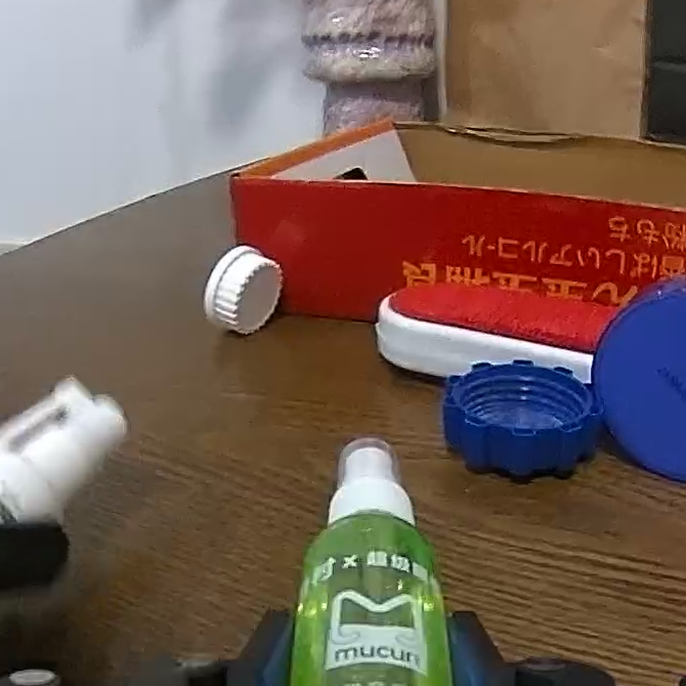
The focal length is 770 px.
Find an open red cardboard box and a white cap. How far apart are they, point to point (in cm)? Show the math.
Open red cardboard box: at (523, 244), depth ≈ 31.3 cm
White cap: at (244, 290), depth ≈ 33.4 cm
Gap in the image plane ≈ 12.3 cm
Depth gap = 33.4 - 31.3 = 2.1 cm
Distance = √(gap in the image plane² + depth gap²) = √(12.3² + 2.1²) = 12.5 cm
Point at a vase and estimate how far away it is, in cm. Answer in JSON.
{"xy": [367, 18], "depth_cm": 62.2}
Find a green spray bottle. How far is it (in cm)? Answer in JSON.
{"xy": [375, 653], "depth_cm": 12.4}
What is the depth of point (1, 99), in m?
1.031
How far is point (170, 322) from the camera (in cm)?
37.9
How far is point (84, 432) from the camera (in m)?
0.209
